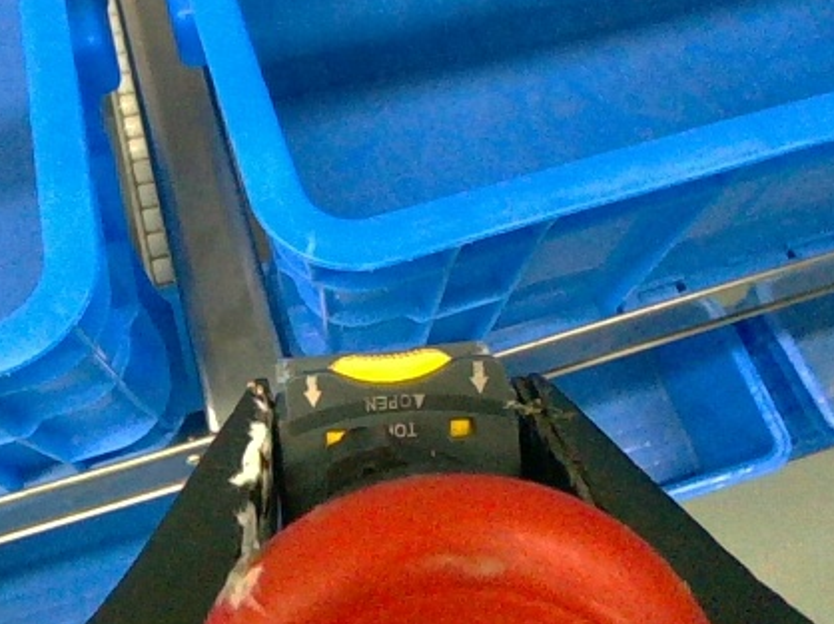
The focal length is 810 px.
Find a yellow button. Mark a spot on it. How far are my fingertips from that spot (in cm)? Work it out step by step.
Where the fingertips would meet: at (398, 410), depth ≈ 10.0 cm
Yellow button: at (404, 365), depth ≈ 9.0 cm
Forward = object depth - fingertip depth = 9.0 - 10.0 = -1.0 cm
Right of the fingertips ≈ 0.0 cm
Down from the fingertips ≈ -0.7 cm
Total distance = √(forward² + right² + down²) = √((-1.0)² + 0.0² + (-0.7)²) = 1.2 cm
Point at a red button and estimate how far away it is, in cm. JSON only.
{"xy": [439, 579], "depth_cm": 6.1}
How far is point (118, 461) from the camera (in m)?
0.33
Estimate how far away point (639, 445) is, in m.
0.84
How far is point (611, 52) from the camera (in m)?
0.44
